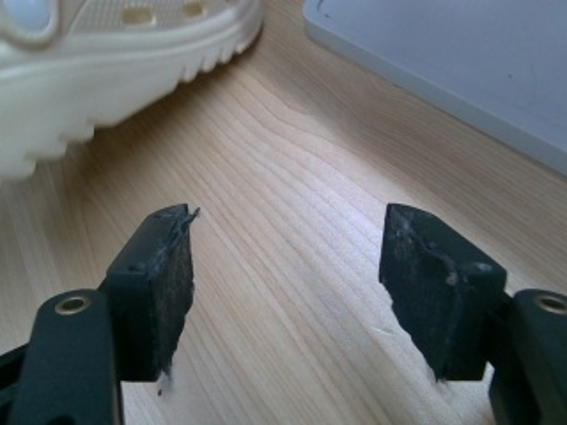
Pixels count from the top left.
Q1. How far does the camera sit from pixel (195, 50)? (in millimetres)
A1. 217

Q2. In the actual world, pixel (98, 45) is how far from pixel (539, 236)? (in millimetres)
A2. 208

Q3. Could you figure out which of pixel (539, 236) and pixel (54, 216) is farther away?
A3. pixel (54, 216)

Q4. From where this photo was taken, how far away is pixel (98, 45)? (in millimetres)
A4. 176

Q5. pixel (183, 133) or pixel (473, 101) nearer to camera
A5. pixel (473, 101)

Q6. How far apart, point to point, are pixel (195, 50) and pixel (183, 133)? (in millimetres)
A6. 48

